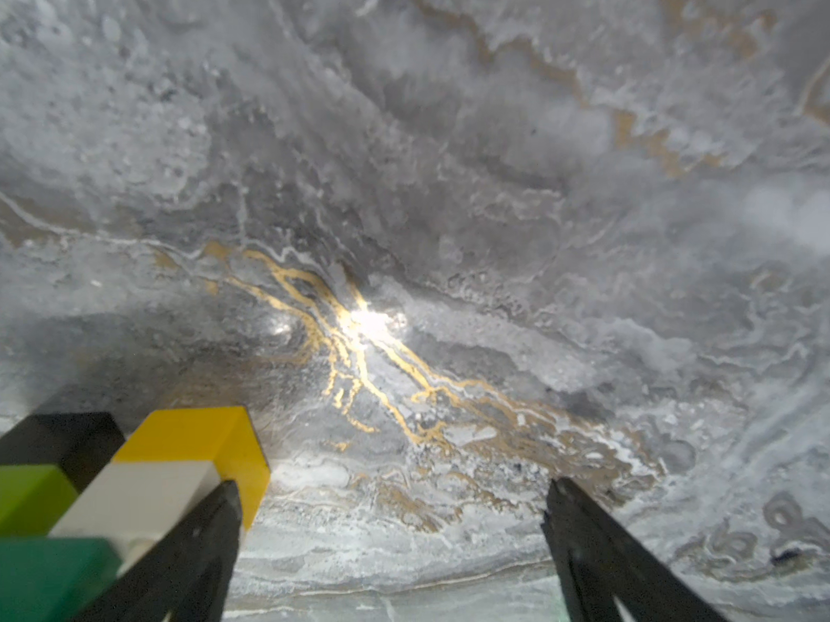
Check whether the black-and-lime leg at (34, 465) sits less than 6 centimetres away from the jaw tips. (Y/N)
N

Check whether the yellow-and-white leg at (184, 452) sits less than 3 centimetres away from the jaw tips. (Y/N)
N

